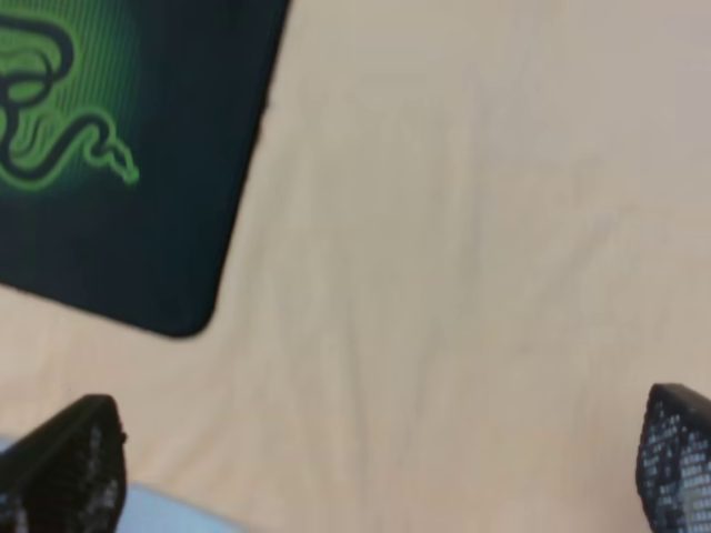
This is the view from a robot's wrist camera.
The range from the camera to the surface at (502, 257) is 33.1 cm.
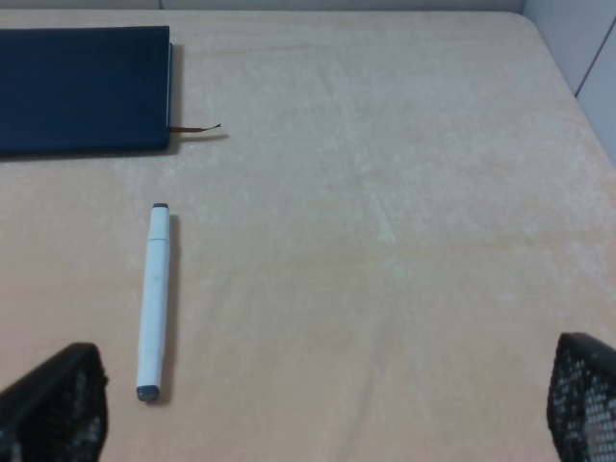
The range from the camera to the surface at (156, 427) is 34.6 cm.
